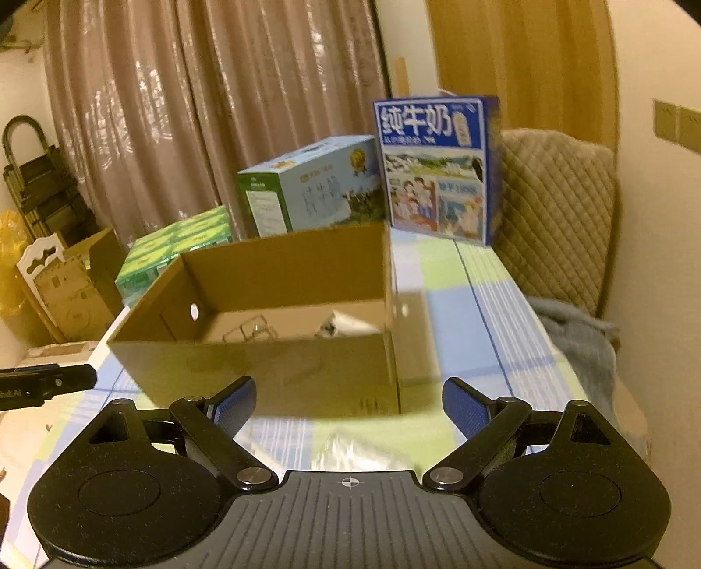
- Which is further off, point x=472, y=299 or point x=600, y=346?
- point x=600, y=346
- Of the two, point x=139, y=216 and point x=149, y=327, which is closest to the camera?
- point x=149, y=327
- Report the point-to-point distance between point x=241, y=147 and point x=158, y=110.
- around 51 centimeters
